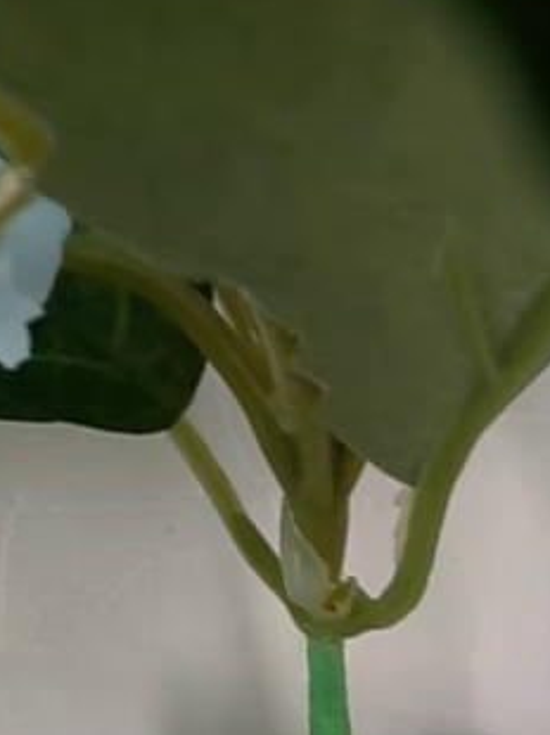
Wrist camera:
**From this vantage point, how far off is the spot at pixel [22, 724] in cm?**
12 centimetres.

**Please tell me the depth of the spot at pixel [205, 442] as seen from the camera. I need it in cm.**
11 centimetres.

**Distance between the spot at pixel [167, 608] and the spot at pixel [58, 506] please
I need it in cm.**
2 centimetres.

**Tell me the distance from the camera to the spot at pixel [58, 506]. I need it in cm.**
12 centimetres.

**Guess how far the spot at pixel [167, 608] is from the lens. I need it in cm.**
12 centimetres.

**From this vantage point, how far off is the spot at pixel [36, 470] in cm?**
12 centimetres.

